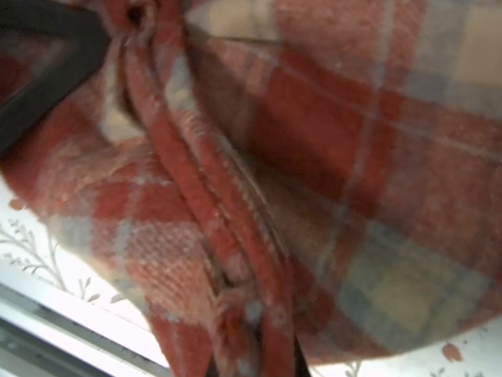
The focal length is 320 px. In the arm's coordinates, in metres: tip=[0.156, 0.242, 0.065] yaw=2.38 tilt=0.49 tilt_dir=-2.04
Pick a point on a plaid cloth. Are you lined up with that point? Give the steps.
Plaid cloth: pixel (444, 67)
Going straight down, the gripper lands at: (285, 278)
Error right in the image ~ 0.057 m
Error up in the image ~ 0.084 m
Image right, in the arm's axes = (cos(yaw), sin(yaw)) = (cos(2.38), sin(2.38)) = (-0.724, 0.690)
Image up, in the arm's axes = (-sin(yaw), cos(yaw)) = (-0.690, -0.724)
Move = error right * image right + error up * image up = 0.057 * (-0.724, 0.690) + 0.084 * (-0.690, -0.724) = (-0.099, -0.021) m
New position = tip + move = (0.156, 0.242) + (-0.099, -0.021) = (0.057, 0.221) m
Length of the move = sqrt((-0.099)**2 + (-0.021)**2) = 0.101 m
Lined up (within 0.02 m)? 0.101 >= 0.02, so no
